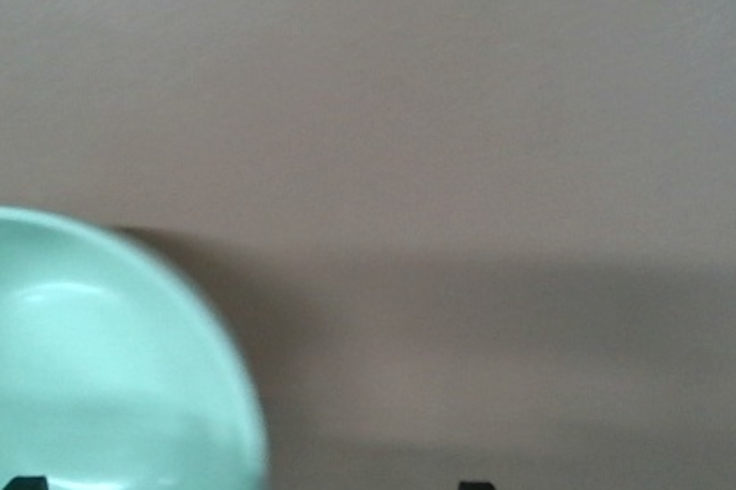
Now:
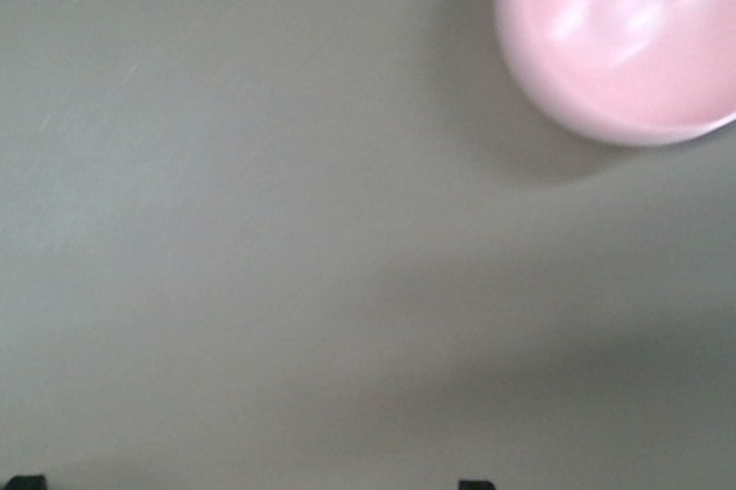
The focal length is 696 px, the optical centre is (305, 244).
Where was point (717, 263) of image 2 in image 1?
out of view
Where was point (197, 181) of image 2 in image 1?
out of view
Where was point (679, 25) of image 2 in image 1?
out of view
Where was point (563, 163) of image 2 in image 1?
out of view
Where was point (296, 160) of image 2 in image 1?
out of view
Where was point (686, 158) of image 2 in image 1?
out of view
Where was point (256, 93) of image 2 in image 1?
out of view
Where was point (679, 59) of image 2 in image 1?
out of view
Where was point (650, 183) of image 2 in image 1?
out of view
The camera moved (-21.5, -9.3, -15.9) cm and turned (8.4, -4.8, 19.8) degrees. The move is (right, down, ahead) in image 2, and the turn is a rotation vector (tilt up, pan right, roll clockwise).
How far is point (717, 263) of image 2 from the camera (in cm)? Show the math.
Match in image 1: out of view, so can't triangulate
Estimated depth ~ 37.2 cm
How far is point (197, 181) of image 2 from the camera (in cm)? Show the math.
Match in image 1: out of view, so can't triangulate
Estimated depth ~ 39.6 cm
